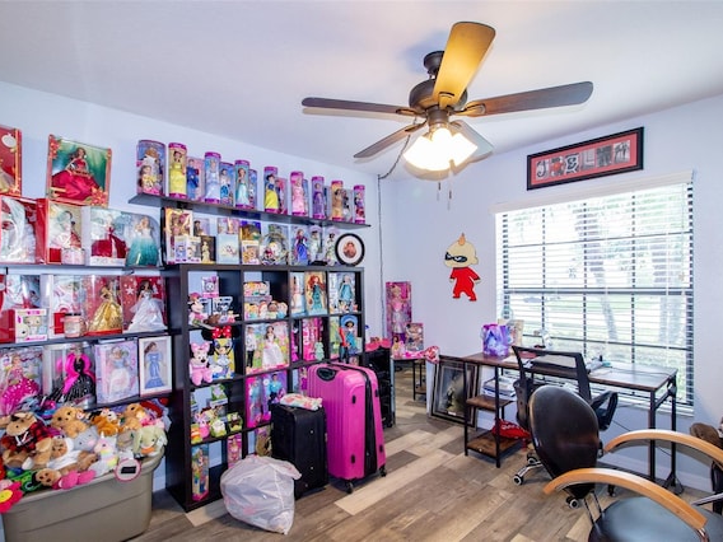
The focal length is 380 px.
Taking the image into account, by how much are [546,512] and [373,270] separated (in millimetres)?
2525

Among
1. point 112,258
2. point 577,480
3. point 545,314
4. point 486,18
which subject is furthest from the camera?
point 545,314

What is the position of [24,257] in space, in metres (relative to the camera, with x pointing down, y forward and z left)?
(-0.07, 1.99, 1.76)

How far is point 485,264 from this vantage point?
346cm

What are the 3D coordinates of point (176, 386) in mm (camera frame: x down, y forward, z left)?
(734, 2399, 1176)

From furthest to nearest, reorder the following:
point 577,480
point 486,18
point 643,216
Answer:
1. point 643,216
2. point 486,18
3. point 577,480

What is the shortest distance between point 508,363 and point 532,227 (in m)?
1.23

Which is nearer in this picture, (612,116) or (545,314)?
(612,116)

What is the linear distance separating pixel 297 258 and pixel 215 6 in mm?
1935

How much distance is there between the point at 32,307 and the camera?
206cm

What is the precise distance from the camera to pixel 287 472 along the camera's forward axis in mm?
2180

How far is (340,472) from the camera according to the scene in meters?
2.46

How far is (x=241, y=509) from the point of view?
208 cm

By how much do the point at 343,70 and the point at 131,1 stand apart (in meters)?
0.94

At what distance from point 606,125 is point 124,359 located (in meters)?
3.65

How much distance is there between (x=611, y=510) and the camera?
1.45 metres

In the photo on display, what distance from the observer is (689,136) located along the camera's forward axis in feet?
7.94

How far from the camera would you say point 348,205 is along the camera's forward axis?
3371 millimetres

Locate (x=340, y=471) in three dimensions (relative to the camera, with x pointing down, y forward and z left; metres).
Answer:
(1.32, 2.46, 0.14)

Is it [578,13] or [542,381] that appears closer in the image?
[578,13]

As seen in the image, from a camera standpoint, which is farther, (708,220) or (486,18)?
(708,220)

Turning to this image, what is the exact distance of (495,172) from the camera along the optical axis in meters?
3.40

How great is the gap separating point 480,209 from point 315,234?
1562 mm
